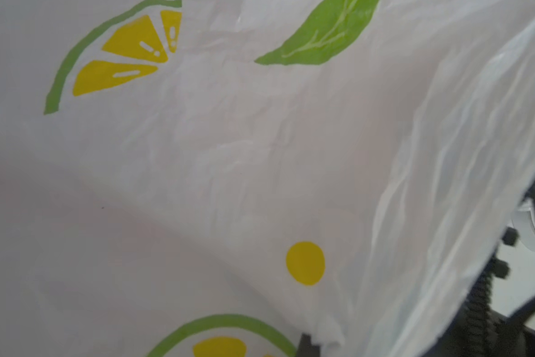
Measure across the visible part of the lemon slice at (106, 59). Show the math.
Real span ≈ 6.7 cm
Edges: (49, 91), (181, 18)
Span in the image = √((181 − 49)² + (91 − 18)²) = 151 px
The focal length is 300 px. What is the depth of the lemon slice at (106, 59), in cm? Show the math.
Distance = focal length × real span ÷ span in the image = 300 × 6.7 ÷ 151 = 13.3 cm
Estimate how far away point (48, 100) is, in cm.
13.5
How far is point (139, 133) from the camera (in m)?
0.11
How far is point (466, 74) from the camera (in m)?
0.07
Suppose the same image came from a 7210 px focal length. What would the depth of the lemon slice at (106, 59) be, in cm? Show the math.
Distance = focal length × real span ÷ span in the image = 7210 × 6.7 ÷ 151 = 319.9 cm
